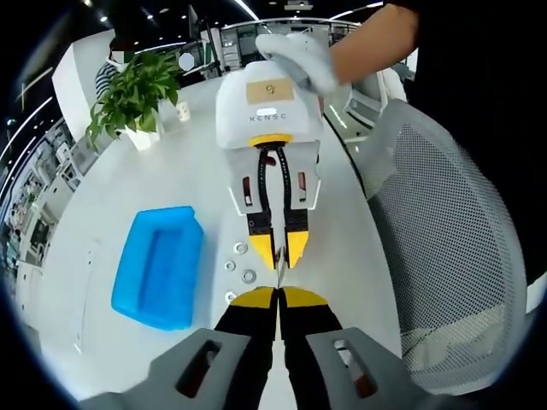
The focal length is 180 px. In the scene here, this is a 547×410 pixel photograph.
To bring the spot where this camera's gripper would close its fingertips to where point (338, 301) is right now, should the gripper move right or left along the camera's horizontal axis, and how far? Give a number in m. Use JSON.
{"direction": "right", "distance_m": 0.070}

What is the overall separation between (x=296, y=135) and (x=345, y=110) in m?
1.633

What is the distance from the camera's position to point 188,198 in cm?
31.6

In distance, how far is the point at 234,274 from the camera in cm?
21.9

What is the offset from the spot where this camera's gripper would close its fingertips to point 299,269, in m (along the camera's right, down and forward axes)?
(0.025, 0.023, 0.101)

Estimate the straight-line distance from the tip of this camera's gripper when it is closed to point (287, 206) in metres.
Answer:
0.075

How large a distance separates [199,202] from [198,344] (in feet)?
0.949

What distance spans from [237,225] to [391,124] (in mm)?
306

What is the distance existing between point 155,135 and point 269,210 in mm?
605

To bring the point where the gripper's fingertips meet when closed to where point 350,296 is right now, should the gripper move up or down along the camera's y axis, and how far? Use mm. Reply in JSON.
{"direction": "down", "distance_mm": 52}

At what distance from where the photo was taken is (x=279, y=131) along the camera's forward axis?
0.293 feet

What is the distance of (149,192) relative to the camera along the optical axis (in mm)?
346

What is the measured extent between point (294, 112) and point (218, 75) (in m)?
2.100

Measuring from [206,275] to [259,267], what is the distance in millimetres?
75

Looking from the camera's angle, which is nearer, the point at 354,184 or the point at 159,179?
the point at 354,184

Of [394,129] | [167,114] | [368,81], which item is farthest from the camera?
[368,81]

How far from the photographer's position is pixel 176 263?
17.8 cm

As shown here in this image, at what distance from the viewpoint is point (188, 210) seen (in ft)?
0.745

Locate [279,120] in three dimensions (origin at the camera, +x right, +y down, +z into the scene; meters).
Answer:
(0.002, -0.043, 0.085)

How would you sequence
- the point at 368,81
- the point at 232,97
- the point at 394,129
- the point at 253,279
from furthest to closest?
1. the point at 368,81
2. the point at 394,129
3. the point at 253,279
4. the point at 232,97

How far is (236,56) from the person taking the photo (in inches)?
161.26

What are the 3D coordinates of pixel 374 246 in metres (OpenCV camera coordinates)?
(0.137, 0.058, 0.221)

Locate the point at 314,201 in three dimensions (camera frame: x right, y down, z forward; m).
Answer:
(0.035, -0.004, 0.163)

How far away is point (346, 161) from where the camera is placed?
13.33 inches

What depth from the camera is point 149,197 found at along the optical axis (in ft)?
1.093

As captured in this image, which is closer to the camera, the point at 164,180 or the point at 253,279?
the point at 253,279
